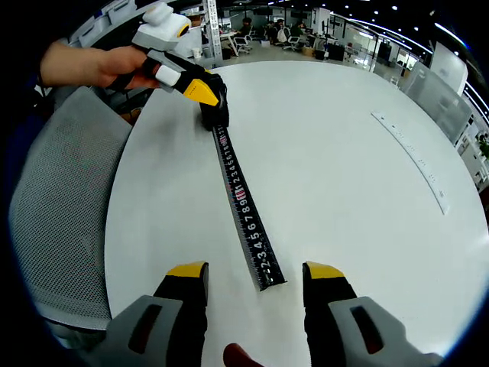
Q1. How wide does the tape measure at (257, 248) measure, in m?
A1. 0.025 meters or so.

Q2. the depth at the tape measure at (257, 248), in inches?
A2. Depth: 5.6 inches.

